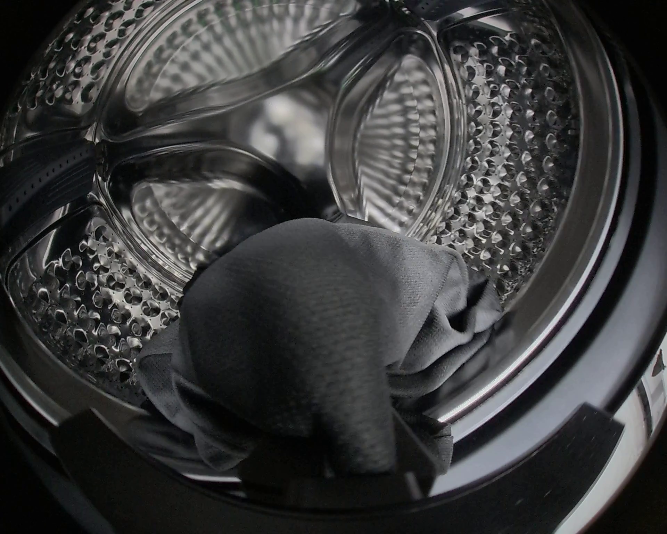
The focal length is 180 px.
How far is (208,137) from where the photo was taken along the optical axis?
128 millimetres

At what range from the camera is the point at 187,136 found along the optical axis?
122 millimetres

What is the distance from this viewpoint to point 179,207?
16.4cm

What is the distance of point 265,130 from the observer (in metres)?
0.138

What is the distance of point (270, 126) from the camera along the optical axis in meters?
0.136

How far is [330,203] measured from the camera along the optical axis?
189mm

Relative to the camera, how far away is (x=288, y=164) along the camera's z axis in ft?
0.524

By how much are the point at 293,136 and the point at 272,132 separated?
20 millimetres

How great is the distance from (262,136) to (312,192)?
74 millimetres

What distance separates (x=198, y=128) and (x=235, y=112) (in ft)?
0.137

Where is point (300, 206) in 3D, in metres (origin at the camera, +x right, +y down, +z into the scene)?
(-0.034, -0.064, 0.186)

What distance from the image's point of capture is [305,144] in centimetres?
15.0

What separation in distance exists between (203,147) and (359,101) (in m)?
0.156

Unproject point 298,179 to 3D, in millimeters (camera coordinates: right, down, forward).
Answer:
(-33, -87, 169)

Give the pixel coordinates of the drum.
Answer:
[417, 139]
